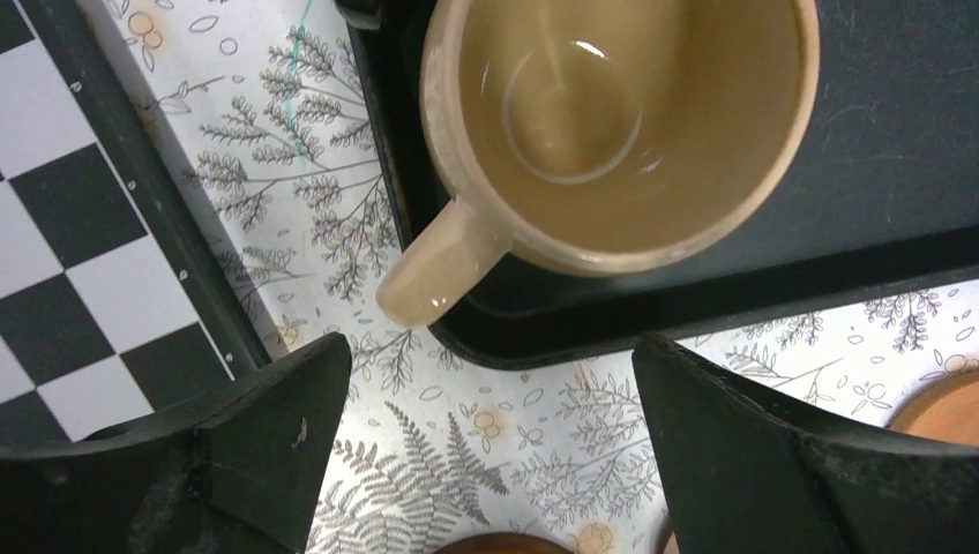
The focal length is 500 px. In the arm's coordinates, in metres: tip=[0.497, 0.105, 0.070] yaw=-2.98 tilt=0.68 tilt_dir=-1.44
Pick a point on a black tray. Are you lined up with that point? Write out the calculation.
Black tray: at (861, 233)
Going straight down, the gripper lands at: (490, 298)
Error right in the image ≈ 0.156 m
Error up in the image ≈ 0.026 m
Image right, in the arm's axes = (cos(yaw), sin(yaw)) = (cos(-2.98), sin(-2.98)) = (-0.987, -0.161)
Image up, in the arm's axes = (-sin(yaw), cos(yaw)) = (0.161, -0.987)
Move = error right × image right + error up × image up = 0.156 × (-0.987, -0.161) + 0.026 × (0.161, -0.987) = (-0.150, -0.051) m
Goal = tip + move = (0.497, 0.105) + (-0.150, -0.051) = (0.347, 0.054) m
Length of the move = √((-0.150)² + (-0.051)²) = 0.158 m
Lined up (within 0.02 m)? 0.158 ≥ 0.02, so no
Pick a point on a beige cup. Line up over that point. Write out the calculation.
Beige cup: at (617, 110)
Going straight down, the gripper lands at: (490, 298)
Error right in the image ≈ 0.047 m
Error up in the image ≈ 0.073 m
Image right, in the arm's axes = (cos(yaw), sin(yaw)) = (cos(-2.98), sin(-2.98)) = (-0.987, -0.161)
Image up, in the arm's axes = (-sin(yaw), cos(yaw)) = (0.161, -0.987)
Move = error right × image right + error up × image up = 0.047 × (-0.987, -0.161) + 0.073 × (0.161, -0.987) = (-0.035, -0.080) m
Goal = tip + move = (0.497, 0.105) + (-0.035, -0.080) = (0.462, 0.025) m
Length of the move = √((-0.035)² + (-0.080)²) = 0.087 m
Already lined up (within 0.02 m)? 0.087 ≥ 0.02, so no
